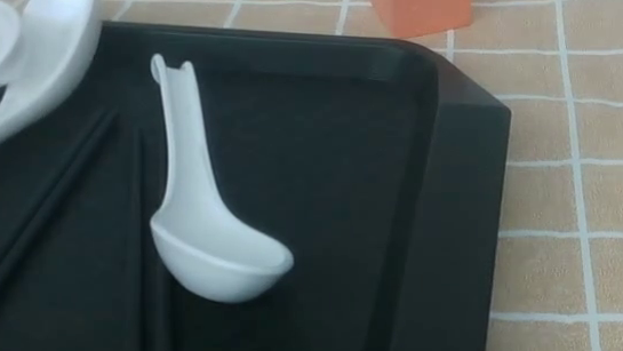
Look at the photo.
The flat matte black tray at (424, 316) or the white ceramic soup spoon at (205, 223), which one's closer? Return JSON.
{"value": "flat matte black tray"}
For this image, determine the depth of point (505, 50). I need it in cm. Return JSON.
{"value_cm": 46.9}
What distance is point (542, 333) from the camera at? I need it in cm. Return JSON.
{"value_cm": 32.2}
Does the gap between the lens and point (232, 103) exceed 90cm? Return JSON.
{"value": false}
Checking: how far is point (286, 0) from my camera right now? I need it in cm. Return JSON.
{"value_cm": 53.0}
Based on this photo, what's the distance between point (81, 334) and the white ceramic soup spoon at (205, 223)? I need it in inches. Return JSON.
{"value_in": 2.0}
